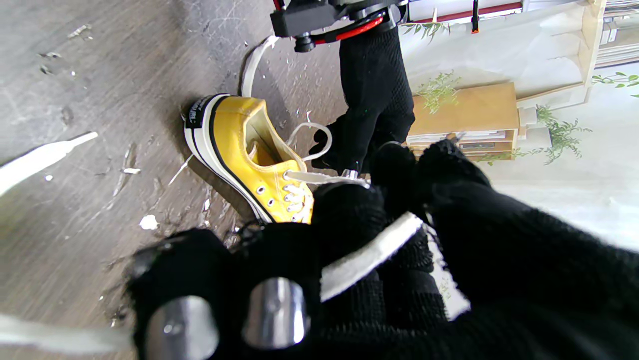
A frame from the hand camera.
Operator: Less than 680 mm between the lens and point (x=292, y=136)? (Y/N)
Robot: Y.
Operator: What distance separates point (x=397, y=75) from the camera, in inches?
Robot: 8.8 in.
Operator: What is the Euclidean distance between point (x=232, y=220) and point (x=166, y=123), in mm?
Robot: 125 mm.
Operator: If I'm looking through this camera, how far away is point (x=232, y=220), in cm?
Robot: 30.5 cm.
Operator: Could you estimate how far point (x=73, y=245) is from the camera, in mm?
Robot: 164 mm.
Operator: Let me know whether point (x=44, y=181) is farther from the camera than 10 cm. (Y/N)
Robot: Y.
